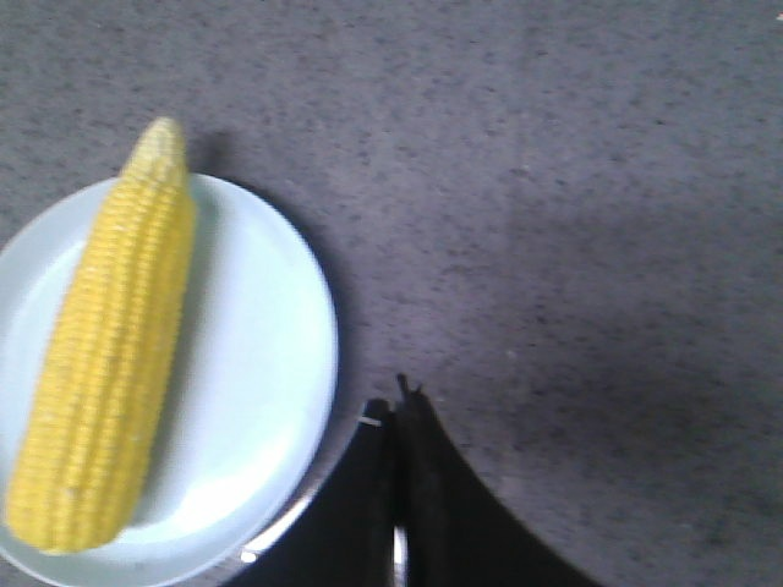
the plate near (251, 391) or the corn near (77, 482) farther away: plate
physical length of the corn near (77, 482) (millimeters): 182
